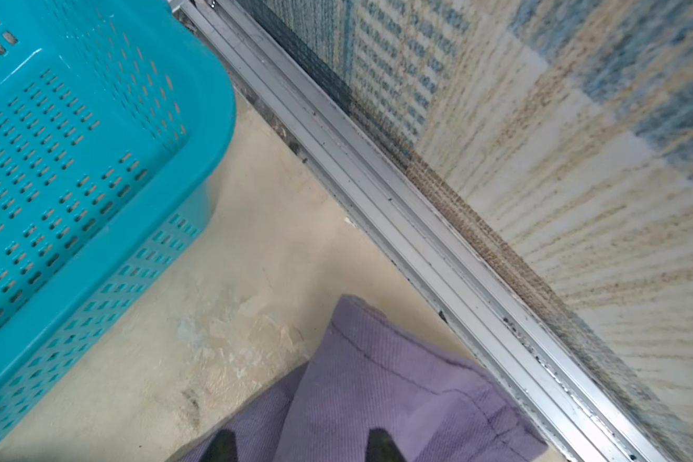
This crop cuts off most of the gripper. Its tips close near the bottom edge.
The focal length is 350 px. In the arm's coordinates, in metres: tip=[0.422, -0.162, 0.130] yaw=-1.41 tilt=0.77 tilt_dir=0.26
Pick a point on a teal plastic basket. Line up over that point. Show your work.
Teal plastic basket: at (19, 124)
Spot straight below the gripper: (321, 412)
Error right in the image ~ -0.216 m
Error up in the image ~ 0.177 m
Image right, in the arm's axes = (cos(yaw), sin(yaw)) = (cos(-1.41), sin(-1.41)) = (0.160, -0.987)
Image up, in the arm's axes = (-sin(yaw), cos(yaw)) = (0.987, 0.160)
Move = error right * image right + error up * image up = -0.216 * (0.160, -0.987) + 0.177 * (0.987, 0.160) = (0.140, 0.242) m
Goal = tip + move = (0.422, -0.162) + (0.140, 0.242) = (0.562, 0.080) m
Length of the move = sqrt(0.140**2 + 0.242**2) = 0.280 m
Lined up before moving (within 0.02 m)? 0.280 >= 0.02, so no
